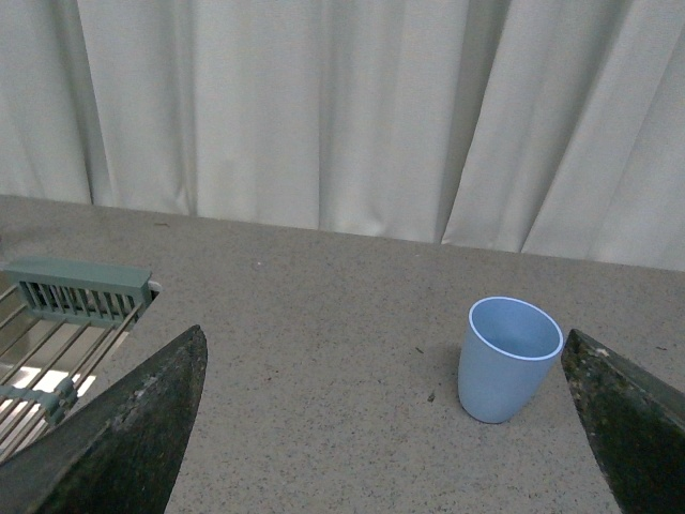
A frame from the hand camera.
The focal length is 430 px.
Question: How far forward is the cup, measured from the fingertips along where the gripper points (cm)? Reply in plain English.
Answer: I'd say 23.5 cm.

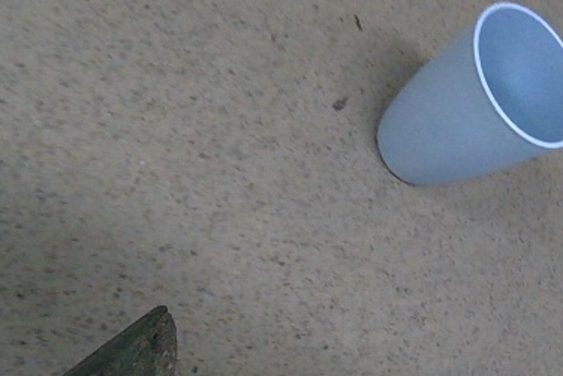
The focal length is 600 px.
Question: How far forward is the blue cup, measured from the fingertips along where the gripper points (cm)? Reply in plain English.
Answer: I'd say 20.5 cm.

